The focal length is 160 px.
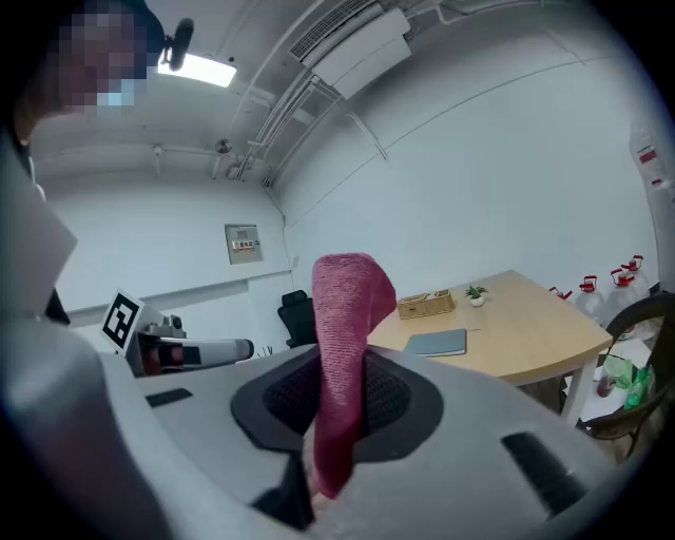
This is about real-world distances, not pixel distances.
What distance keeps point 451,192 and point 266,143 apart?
233.2cm

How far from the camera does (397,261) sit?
1.430m

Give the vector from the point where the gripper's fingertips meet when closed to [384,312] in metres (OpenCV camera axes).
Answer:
(0.042, -0.014, 0.013)

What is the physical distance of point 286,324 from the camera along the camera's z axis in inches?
74.96

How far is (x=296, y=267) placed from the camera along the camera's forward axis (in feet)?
7.938

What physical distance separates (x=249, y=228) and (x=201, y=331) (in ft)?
4.928

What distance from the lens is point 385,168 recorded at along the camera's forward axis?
136.4 centimetres

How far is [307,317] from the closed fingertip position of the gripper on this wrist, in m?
2.088

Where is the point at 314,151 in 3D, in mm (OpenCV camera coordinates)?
(-345, -1565, 1918)

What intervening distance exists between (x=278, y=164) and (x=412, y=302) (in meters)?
2.795

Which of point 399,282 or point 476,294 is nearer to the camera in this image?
point 476,294

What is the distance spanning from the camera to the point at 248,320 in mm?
1771

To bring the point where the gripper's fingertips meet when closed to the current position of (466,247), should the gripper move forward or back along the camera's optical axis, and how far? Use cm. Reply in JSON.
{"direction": "forward", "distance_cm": 92.4}

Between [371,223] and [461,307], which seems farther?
[371,223]

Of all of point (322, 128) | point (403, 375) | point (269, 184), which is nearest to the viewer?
point (403, 375)

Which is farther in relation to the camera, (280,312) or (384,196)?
(280,312)

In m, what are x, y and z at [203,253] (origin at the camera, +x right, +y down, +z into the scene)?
(-1.648, -0.125, 1.564)

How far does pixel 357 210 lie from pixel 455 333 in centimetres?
144.7

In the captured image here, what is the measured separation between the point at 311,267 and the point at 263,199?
57.45 inches

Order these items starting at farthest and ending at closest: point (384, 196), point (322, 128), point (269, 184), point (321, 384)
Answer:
point (269, 184)
point (322, 128)
point (384, 196)
point (321, 384)

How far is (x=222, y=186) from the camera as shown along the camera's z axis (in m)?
1.943

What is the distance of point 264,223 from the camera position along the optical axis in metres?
2.322

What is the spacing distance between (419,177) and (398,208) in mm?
328

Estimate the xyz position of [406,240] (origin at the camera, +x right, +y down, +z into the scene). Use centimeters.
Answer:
(60.0, -20.6, 135.0)

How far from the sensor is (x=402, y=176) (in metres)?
1.279

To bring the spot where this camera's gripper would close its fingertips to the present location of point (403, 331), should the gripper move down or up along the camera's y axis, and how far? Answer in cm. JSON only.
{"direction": "down", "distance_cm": 27.8}

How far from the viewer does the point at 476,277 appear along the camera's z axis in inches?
39.39
